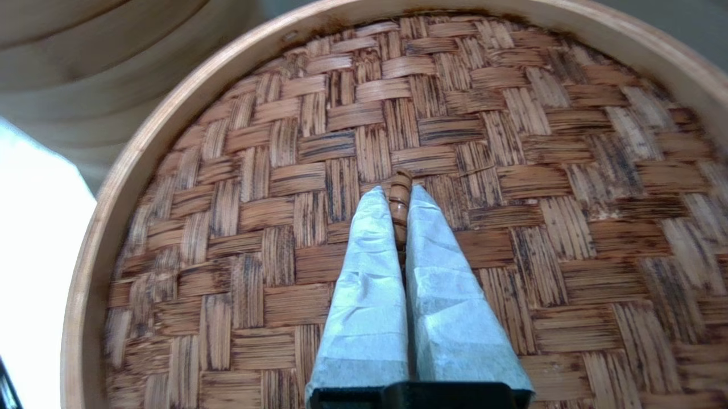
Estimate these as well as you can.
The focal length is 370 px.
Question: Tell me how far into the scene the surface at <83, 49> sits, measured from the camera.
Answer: 24 cm

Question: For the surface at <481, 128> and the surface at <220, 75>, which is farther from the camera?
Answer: the surface at <220, 75>

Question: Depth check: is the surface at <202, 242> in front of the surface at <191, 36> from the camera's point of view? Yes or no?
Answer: yes

